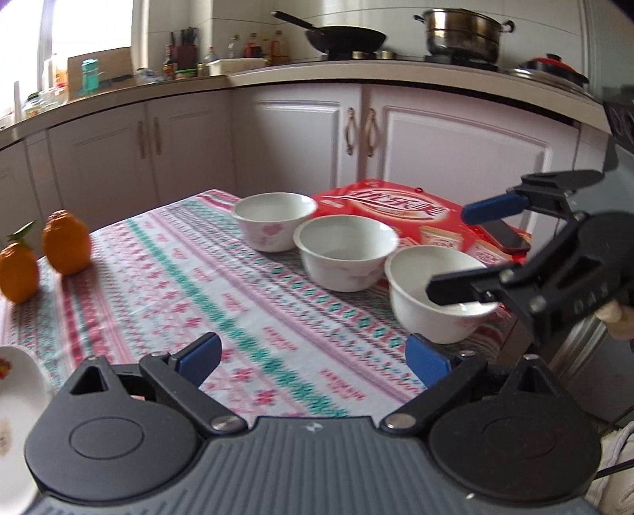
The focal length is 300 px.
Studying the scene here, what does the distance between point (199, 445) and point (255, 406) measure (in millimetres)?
165

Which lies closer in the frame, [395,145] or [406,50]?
[395,145]

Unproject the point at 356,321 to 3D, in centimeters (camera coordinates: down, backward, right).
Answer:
(5.3, -27.9, 4.0)

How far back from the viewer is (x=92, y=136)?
2.352ft

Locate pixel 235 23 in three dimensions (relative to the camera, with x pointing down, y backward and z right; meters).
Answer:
(-1.247, -1.091, -0.403)

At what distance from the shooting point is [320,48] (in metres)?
0.891

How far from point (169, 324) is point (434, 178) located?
2.333 ft

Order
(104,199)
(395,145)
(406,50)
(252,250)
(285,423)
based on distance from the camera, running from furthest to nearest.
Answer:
(406,50) → (104,199) → (395,145) → (252,250) → (285,423)

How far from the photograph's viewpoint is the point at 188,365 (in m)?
0.101

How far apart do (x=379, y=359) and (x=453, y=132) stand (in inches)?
25.18

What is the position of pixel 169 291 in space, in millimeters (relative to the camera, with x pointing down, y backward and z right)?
(29, -311, -166)

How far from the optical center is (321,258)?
27.7cm

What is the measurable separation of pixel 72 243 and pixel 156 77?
1300 mm

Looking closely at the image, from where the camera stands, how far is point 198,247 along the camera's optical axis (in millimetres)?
397

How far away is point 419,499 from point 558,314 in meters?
0.088

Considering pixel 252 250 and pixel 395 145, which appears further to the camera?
pixel 395 145

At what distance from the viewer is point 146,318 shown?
271 mm

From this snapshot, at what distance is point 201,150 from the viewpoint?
42.71 inches

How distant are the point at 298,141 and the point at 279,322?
0.829m

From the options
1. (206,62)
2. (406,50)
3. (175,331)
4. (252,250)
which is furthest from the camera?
(206,62)

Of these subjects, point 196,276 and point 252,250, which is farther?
point 252,250

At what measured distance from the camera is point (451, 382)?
7.8 centimetres

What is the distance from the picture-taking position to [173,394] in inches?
2.70
